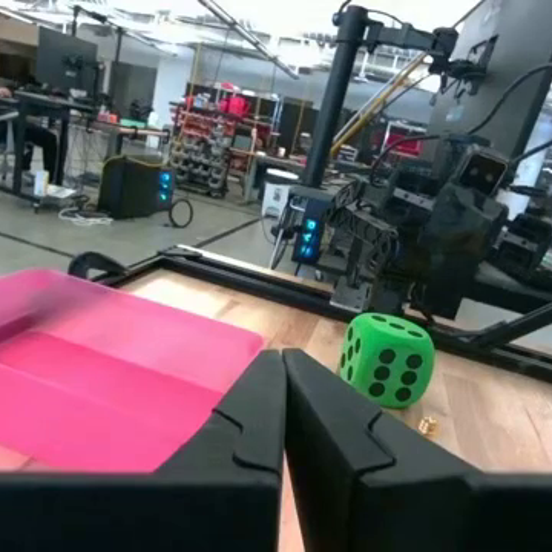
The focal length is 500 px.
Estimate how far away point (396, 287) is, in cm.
73.6
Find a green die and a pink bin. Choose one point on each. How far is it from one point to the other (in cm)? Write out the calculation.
Green die: at (388, 347), depth ≈ 49.7 cm
Pink bin: at (65, 367), depth ≈ 46.5 cm
Gap in the image plane ≈ 31.3 cm
Depth gap = 49.7 - 46.5 = 3.2 cm
Distance = √(gap in the image plane² + depth gap²) = √(31.3² + 3.2²) = 31.5 cm
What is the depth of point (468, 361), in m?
0.701
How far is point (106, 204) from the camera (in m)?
4.399
